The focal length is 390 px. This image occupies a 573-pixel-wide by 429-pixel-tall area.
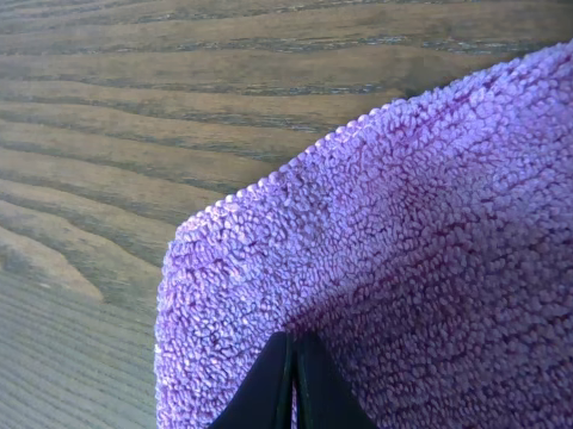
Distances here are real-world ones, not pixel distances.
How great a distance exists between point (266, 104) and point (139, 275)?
0.219 feet

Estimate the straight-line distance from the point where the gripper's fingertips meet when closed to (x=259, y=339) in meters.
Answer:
0.008

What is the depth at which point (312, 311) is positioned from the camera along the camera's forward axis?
0.090 m

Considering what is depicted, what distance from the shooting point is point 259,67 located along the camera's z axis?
0.351 ft

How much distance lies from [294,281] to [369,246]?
2.0cm

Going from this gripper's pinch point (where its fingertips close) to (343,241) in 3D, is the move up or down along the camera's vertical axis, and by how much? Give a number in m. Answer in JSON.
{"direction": "up", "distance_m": 0.028}

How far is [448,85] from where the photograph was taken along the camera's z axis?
8.5 cm

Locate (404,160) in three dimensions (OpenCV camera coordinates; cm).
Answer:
(2.5, -1.1, 8.0)

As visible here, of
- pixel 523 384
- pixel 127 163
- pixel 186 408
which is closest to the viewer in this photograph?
pixel 523 384

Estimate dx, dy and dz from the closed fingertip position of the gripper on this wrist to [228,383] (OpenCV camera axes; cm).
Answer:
(-1.5, 0.9, 0.4)

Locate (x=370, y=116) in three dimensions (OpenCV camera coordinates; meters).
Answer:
(0.018, -0.022, 0.084)

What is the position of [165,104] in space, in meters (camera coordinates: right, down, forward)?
(-0.038, -0.034, 0.121)

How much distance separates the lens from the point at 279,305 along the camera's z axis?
0.305 ft

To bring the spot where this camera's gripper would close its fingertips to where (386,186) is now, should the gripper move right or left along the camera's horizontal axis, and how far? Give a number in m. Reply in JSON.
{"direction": "right", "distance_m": 0.021}

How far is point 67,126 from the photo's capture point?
0.142 metres

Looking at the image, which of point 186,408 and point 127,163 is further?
point 127,163

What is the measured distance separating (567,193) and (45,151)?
0.163 meters

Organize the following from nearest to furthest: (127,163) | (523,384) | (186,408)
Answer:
(523,384), (186,408), (127,163)

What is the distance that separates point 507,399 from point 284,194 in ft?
0.205

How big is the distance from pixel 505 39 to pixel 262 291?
0.255ft

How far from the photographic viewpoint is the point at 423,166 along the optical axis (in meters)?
0.079

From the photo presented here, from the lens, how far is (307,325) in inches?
3.56

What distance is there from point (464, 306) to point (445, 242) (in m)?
0.013

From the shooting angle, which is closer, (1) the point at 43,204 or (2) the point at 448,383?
(2) the point at 448,383

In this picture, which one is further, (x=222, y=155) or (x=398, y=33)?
(x=222, y=155)

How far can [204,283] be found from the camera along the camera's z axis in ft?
0.331

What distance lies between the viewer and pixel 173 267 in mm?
106
